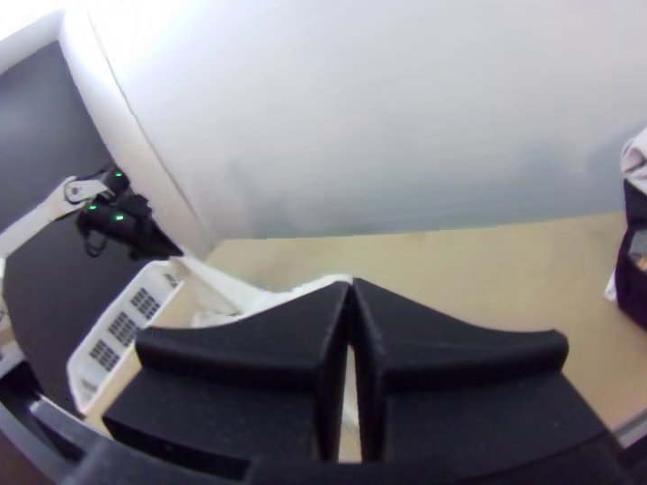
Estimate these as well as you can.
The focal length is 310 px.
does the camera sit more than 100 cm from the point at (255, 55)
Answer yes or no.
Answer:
no
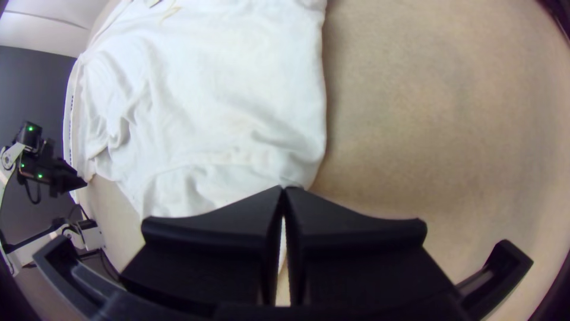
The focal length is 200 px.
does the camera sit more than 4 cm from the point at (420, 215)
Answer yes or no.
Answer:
yes
